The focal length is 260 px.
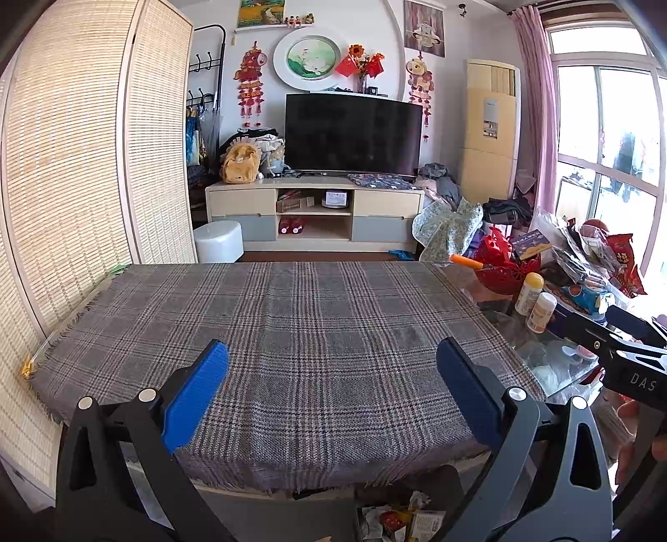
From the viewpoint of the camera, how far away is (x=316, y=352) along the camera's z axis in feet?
1.33

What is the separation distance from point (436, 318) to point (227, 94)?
2.22 m

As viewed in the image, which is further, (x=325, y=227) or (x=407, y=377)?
(x=325, y=227)

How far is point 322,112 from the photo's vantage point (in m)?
1.69

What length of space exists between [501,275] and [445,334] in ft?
0.79

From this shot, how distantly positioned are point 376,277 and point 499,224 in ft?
4.68

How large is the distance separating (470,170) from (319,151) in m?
1.20

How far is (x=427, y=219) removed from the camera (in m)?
1.72

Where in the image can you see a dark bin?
(411, 511)

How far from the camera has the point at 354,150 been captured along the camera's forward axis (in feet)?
6.03

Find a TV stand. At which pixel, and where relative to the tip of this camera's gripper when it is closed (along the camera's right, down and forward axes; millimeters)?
[317,209], offset (-117, -448, 1607)

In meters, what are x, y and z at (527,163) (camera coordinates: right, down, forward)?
(1.594, -0.872, 1.549)

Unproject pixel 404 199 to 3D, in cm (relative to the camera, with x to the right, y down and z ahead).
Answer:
(46.7, -46.6, 163.8)

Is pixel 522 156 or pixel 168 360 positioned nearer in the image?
pixel 168 360

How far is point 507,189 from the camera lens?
158.0 centimetres

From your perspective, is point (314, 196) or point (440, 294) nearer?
point (440, 294)

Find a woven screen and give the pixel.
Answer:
[84,167]

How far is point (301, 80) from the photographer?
1.65m

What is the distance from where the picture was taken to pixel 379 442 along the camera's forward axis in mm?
261

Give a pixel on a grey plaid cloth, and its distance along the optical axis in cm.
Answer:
(284,334), 44.3 cm

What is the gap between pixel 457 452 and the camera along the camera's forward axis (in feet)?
0.94
